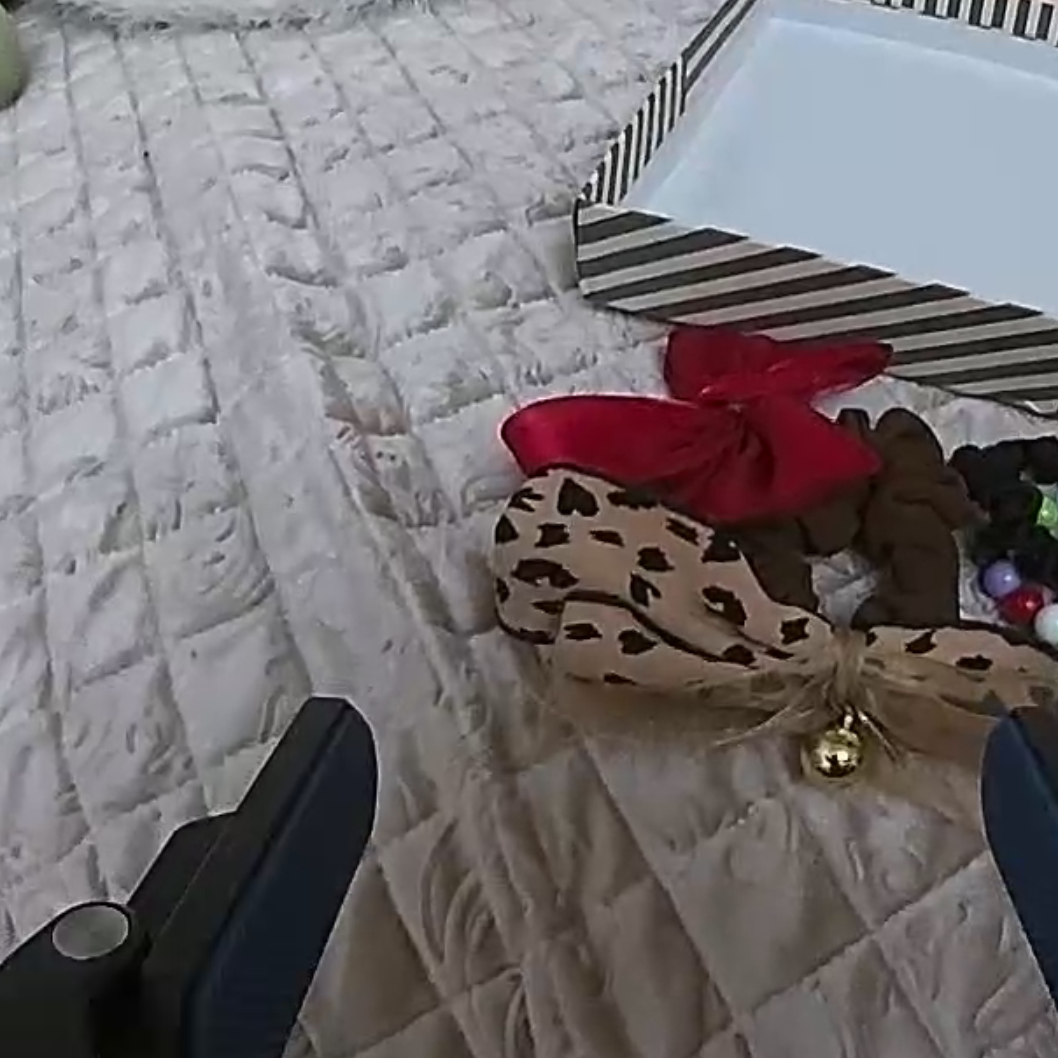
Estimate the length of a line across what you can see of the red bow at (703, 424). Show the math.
Real span ≈ 8.0 cm
Endpoints: (521, 409), (864, 439)
Span in the image = √((864 - 521)² + (439 - 409)²) = 344 px
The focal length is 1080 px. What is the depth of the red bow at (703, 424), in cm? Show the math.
Depth = focal length · real span / span in the image = 1080 · 8.0 / 344 = 25.1 cm
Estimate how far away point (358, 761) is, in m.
0.105
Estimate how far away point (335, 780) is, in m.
0.098
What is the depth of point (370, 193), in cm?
36.8
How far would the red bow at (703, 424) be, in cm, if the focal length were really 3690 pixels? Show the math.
Depth = focal length · real span / span in the image = 3690 · 8.0 / 344 = 85.8 cm
